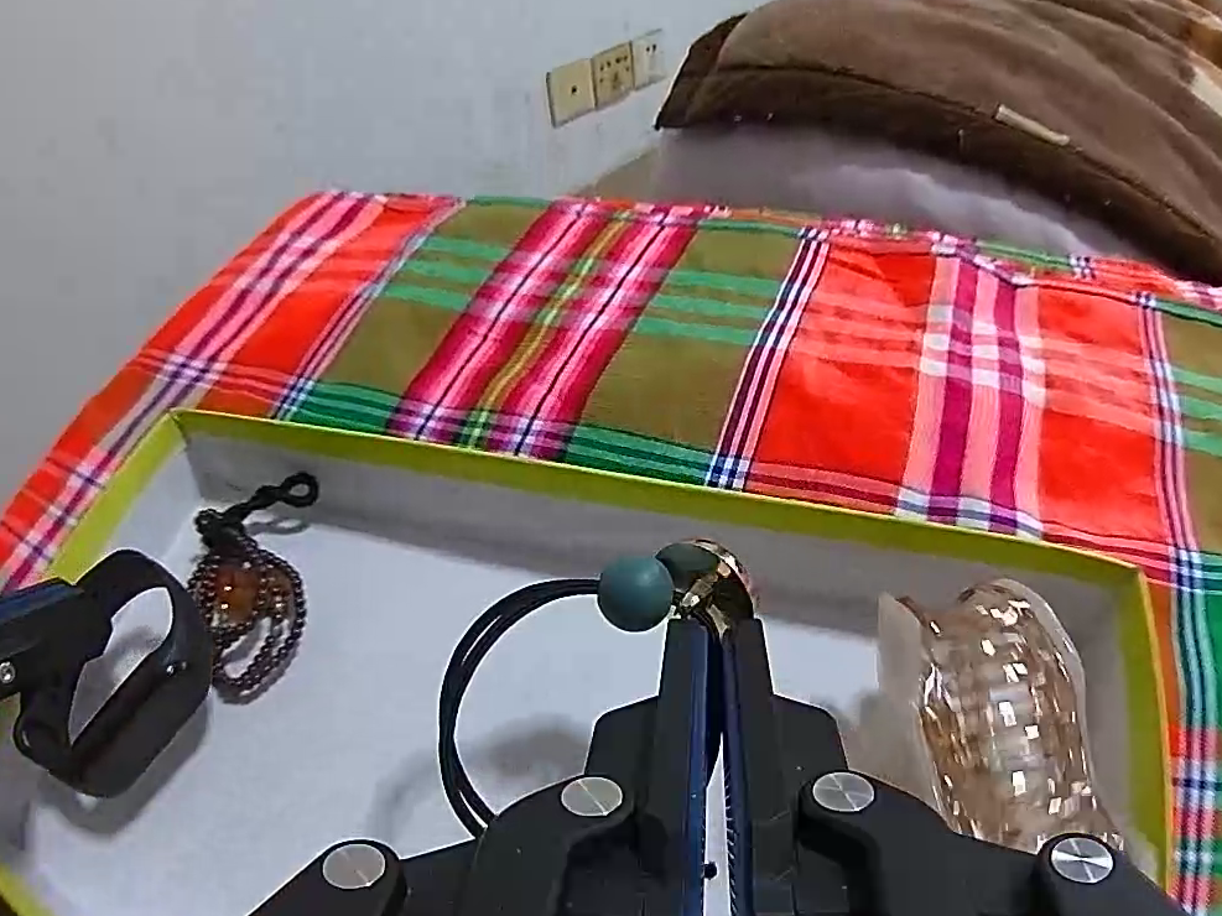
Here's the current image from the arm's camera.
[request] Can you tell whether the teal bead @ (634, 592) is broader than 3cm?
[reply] no
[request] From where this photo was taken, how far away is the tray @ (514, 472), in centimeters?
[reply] 17.9cm
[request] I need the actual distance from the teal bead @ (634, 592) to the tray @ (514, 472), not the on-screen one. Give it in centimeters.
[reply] 6.8cm
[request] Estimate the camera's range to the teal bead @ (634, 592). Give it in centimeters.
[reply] 12.3cm
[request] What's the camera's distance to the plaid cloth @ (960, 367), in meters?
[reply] 0.228m
